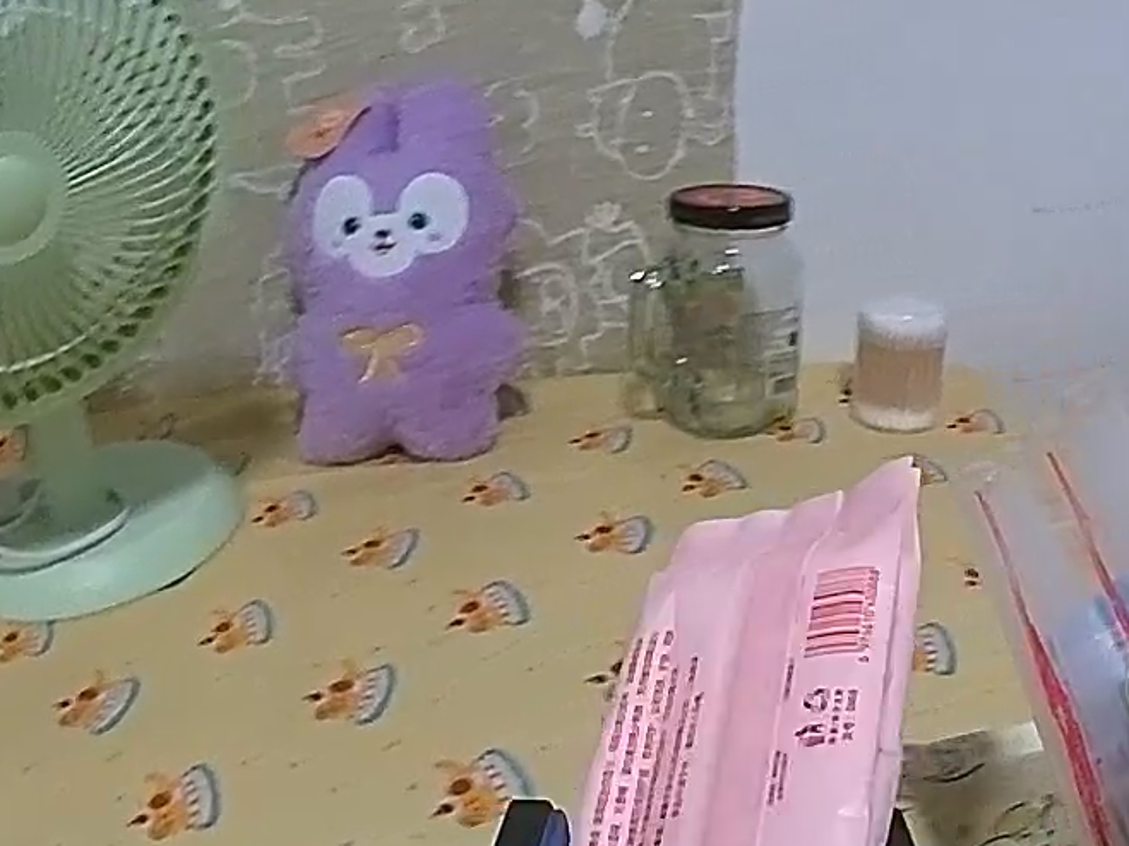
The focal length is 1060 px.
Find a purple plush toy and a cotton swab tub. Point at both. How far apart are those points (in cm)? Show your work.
Purple plush toy: at (394, 290), depth ≈ 54.9 cm
Cotton swab tub: at (903, 367), depth ≈ 62.0 cm
Gap across the image ≈ 29.1 cm
Depth gap = 62.0 − 54.9 = 7.1 cm
Straight-line distance = √(gap across the image² + depth gap²) = √(29.1² + 7.1²) = 30.0 cm
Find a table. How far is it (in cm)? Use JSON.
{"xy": [137, 735], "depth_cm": 38.0}
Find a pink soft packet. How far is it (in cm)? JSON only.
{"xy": [754, 838], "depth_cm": 10.6}
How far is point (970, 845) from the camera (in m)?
0.250
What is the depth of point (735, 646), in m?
0.124
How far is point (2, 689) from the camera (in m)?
0.399
